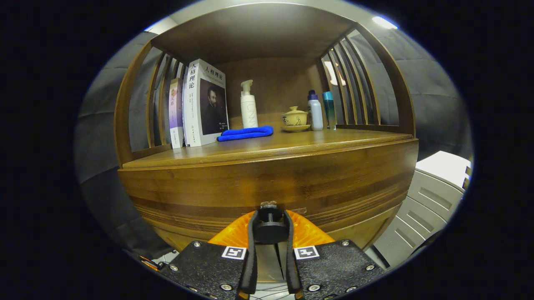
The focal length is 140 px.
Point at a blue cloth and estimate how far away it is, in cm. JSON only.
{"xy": [230, 134], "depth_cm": 33.1}
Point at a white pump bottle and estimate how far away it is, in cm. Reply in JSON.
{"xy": [249, 116], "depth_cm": 35.9}
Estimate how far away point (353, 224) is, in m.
0.151
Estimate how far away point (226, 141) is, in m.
0.318
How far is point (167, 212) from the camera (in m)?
0.146
